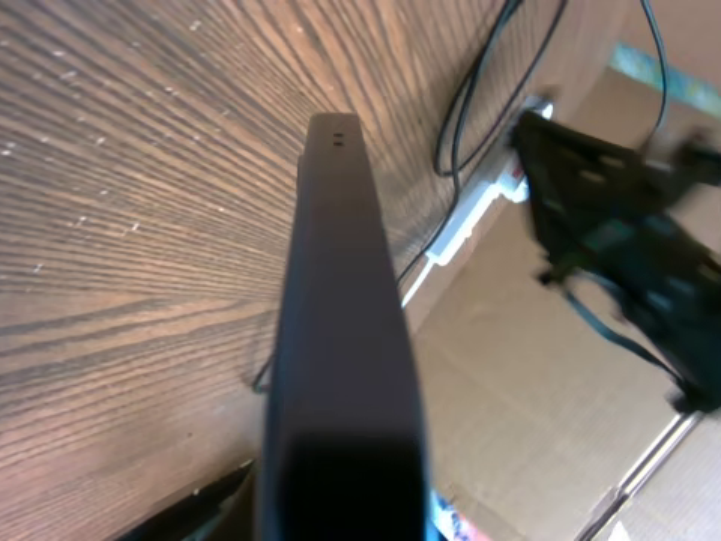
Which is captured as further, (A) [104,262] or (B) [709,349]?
(B) [709,349]

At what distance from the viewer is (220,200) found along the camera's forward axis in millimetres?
198

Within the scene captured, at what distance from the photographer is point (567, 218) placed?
0.294 meters

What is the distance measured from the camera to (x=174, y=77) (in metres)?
0.143

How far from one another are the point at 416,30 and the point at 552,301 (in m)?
0.734

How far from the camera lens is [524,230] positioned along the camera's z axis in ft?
2.999

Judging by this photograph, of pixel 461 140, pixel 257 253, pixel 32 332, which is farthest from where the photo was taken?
pixel 461 140

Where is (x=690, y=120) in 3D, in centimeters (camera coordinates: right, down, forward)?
(54.6, -24.8, 83.3)

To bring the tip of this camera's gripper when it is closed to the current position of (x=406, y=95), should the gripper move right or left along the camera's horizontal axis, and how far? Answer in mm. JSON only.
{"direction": "right", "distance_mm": 32}

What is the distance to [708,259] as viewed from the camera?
0.280 metres

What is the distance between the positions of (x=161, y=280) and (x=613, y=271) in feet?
0.819

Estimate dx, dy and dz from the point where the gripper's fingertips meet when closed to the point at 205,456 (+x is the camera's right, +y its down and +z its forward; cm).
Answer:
(-11.6, 11.1, 27.9)

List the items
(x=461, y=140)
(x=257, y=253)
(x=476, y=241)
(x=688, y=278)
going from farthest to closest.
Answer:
1. (x=476, y=241)
2. (x=461, y=140)
3. (x=688, y=278)
4. (x=257, y=253)

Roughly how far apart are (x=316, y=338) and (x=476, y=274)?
90.6cm

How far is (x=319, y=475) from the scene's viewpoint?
41 millimetres

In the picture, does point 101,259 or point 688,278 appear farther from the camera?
point 688,278

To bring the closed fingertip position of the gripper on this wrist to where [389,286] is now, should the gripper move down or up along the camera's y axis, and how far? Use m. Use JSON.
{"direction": "up", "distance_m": 0.032}

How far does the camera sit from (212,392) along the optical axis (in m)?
0.310

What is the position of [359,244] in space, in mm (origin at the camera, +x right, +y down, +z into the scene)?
(0, -4, 69)

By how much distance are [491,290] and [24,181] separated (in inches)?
34.04

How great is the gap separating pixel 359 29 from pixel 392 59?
4.2 centimetres

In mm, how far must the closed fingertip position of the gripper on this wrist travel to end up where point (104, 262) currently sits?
114

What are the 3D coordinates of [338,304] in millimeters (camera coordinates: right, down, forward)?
(-3, 4, 58)

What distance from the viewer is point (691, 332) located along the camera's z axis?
0.281 metres

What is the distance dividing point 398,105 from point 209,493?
0.355 m

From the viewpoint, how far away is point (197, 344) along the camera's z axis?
0.840 feet
